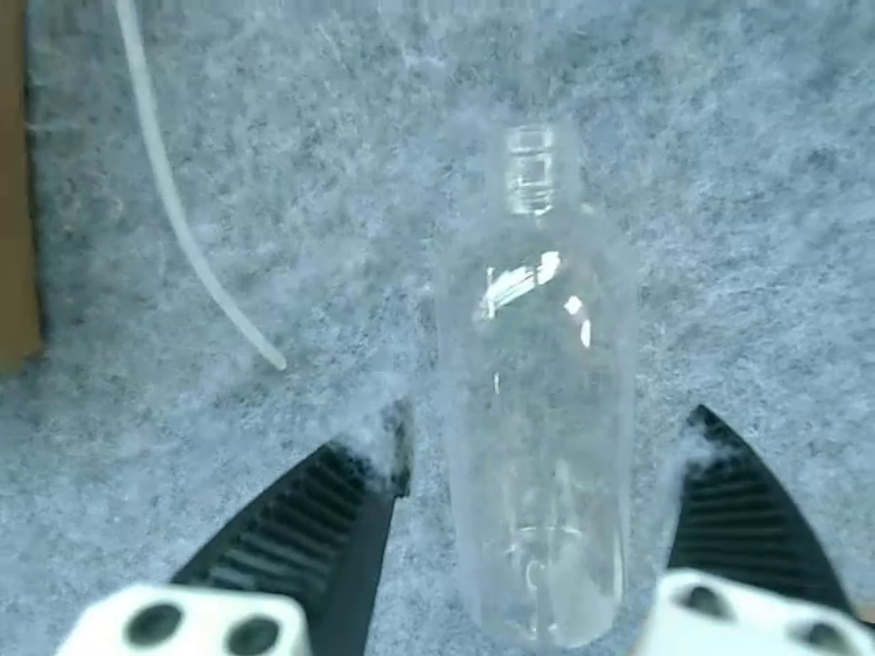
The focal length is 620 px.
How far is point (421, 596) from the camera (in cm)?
19.0
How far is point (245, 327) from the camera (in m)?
0.163
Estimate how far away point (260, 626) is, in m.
0.075
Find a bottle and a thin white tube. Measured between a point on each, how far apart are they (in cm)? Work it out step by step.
Bottle: at (536, 293), depth ≈ 14.1 cm
Thin white tube: at (146, 108), depth ≈ 14.5 cm
Gap in the image plane ≈ 10.0 cm
Depth gap = 14.5 − 14.1 = 0.4 cm
Straight-line distance = √(gap in the image plane² + depth gap²) = √(10.0² + 0.4²) = 10.0 cm
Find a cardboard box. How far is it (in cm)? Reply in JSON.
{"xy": [19, 310], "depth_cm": 15.5}
